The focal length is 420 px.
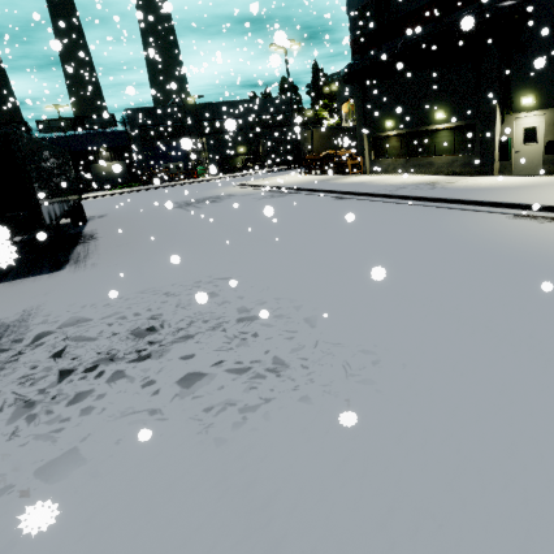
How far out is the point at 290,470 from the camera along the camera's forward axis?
3.47 m

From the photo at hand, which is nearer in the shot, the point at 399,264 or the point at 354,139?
the point at 399,264

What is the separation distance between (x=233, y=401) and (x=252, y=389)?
0.90 feet

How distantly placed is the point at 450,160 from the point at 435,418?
21579 mm

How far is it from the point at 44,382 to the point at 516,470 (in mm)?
5743

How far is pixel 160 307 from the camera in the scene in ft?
27.1

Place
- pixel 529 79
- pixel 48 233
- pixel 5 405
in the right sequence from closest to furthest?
1. pixel 5 405
2. pixel 529 79
3. pixel 48 233

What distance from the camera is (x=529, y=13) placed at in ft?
54.9

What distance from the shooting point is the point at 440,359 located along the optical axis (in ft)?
15.7

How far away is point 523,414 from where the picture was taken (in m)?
3.65

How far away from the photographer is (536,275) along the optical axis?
6.96 meters

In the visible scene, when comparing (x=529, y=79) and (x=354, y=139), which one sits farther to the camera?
(x=354, y=139)

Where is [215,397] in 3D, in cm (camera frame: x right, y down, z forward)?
(-70, 140, 480)

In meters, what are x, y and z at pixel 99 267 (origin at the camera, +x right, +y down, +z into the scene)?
(-5.17, -0.25, 12.74)

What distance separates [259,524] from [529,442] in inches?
92.1

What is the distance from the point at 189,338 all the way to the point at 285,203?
51.8ft

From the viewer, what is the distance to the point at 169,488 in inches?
138

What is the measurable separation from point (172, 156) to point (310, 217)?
170 feet

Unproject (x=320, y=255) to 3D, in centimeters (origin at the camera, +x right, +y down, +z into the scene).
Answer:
(112, -51, 1038)

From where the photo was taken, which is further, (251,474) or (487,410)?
(487,410)

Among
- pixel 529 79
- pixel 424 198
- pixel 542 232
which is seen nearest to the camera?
pixel 542 232

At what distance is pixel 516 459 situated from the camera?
3144 millimetres

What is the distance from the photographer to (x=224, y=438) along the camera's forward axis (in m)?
4.03
